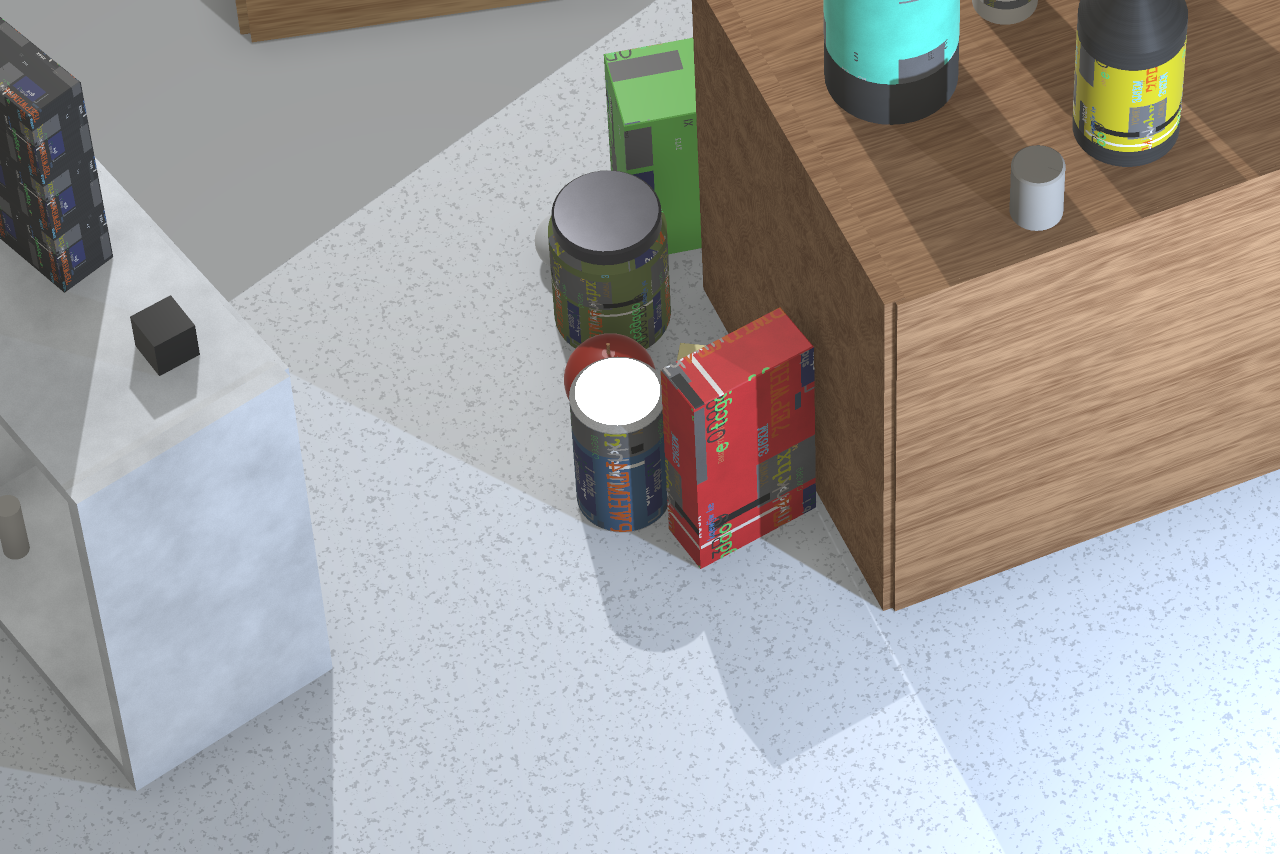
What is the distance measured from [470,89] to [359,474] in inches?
50.26

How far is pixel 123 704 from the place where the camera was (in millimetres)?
3343

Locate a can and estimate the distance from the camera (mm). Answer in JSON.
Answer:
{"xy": [619, 444], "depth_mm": 3452}

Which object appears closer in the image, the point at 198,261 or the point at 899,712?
the point at 899,712

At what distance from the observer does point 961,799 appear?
3.395 m

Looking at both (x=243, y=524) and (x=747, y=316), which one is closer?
(x=243, y=524)

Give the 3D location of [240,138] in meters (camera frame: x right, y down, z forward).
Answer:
(-0.375, -0.271, 4.776)

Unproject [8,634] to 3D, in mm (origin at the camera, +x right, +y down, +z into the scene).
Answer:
(-434, 143, 3498)

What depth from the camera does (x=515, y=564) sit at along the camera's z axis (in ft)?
11.564

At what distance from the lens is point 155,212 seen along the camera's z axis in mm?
4725

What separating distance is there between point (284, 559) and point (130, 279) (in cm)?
22.0

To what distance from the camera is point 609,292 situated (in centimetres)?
356.4

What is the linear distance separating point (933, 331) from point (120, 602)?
0.549 m

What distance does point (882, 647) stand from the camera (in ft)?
11.390

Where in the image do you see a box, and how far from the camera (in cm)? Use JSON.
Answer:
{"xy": [739, 437], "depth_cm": 342.6}

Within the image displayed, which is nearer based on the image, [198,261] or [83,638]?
[83,638]

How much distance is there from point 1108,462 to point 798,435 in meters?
0.211

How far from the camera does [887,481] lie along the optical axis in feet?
11.066

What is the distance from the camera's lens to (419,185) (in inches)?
147.05
